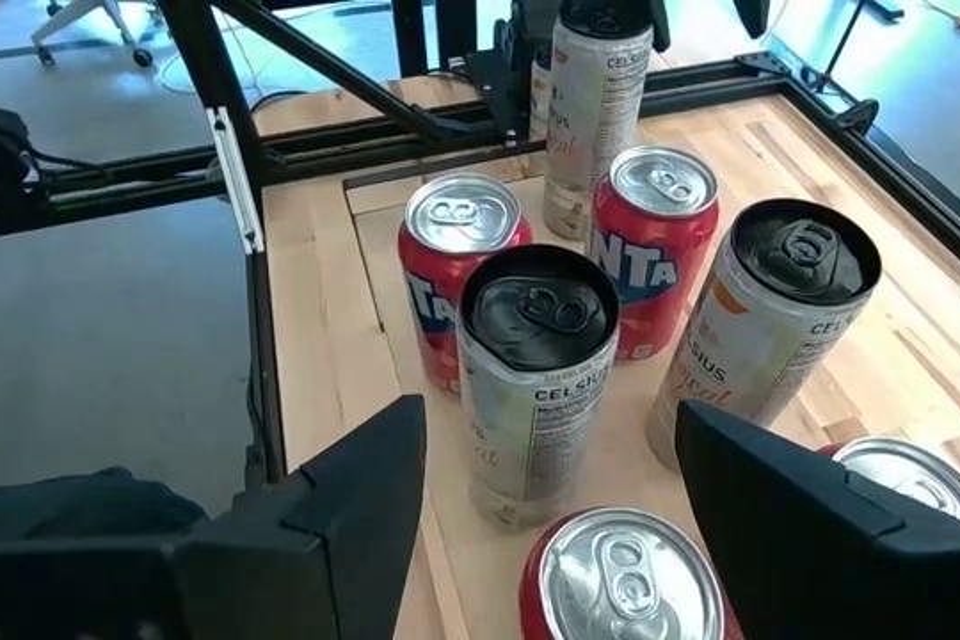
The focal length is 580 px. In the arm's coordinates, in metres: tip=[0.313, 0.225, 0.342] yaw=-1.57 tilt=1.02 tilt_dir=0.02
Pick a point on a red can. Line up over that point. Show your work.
Red can: at (617, 571)
Spot straight below the gripper: (554, 552)
Gap right in the picture ≈ 0.019 m
Gap up in the picture ≈ -0.006 m
Picture right, in the arm's axes = (cos(yaw), sin(yaw)) = (cos(-1.57), sin(-1.57)) = (0.001, -1.000)
Picture up, in the arm's axes = (-sin(yaw), cos(yaw)) = (1.000, 0.001)
Move = gap right * picture right + gap up * picture up = 0.019 * (0.001, -1.000) + (-0.006) * (1.000, 0.001) = (-0.006, -0.019) m
Target = tip + move = (0.313, 0.225) + (-0.006, -0.019) = (0.307, 0.206) m
Length of the move = sqrt((-0.006)^2 + (-0.019)^2) = 0.01992 m
Lined up before the move (within 0.02 m)? 0.01992 < 0.02, so yes
